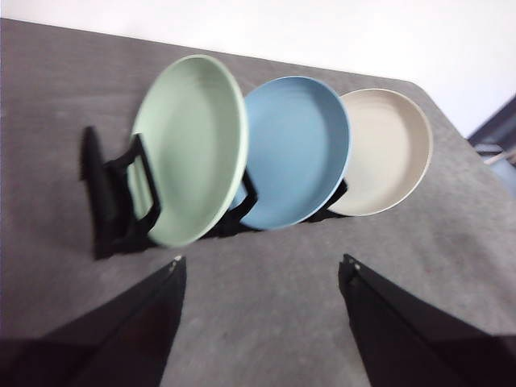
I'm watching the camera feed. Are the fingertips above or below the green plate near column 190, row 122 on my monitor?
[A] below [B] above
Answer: A
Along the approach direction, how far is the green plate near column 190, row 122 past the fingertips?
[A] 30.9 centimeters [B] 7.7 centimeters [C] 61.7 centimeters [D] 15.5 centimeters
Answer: A
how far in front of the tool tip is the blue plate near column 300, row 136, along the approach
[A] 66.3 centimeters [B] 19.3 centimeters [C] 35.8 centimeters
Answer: C
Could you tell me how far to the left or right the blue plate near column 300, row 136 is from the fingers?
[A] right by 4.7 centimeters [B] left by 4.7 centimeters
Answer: A
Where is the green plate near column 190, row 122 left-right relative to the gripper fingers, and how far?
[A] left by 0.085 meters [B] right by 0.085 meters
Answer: A
